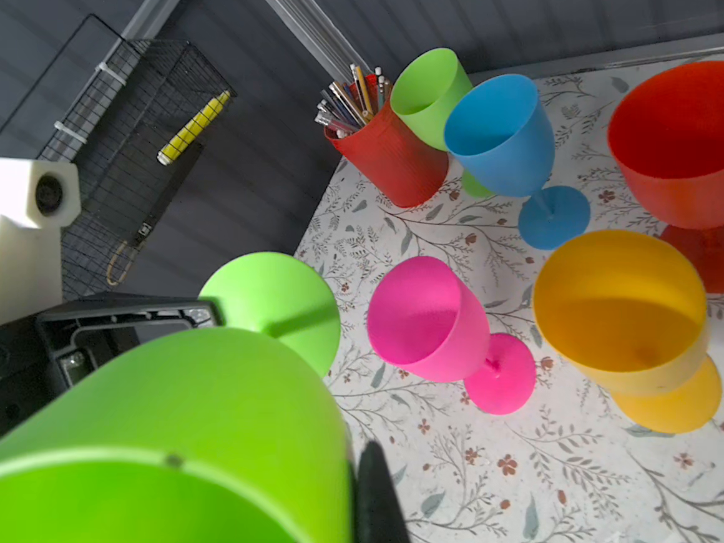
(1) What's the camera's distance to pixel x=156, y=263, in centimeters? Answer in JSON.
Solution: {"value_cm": 63.6}
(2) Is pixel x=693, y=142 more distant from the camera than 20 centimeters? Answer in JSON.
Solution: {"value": true}
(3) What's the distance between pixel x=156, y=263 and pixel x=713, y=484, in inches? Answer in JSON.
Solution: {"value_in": 26.1}
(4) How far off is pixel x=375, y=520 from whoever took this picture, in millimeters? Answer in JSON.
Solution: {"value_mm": 74}
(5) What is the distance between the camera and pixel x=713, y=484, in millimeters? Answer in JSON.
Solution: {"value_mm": 313}
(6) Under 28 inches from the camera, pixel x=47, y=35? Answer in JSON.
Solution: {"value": true}
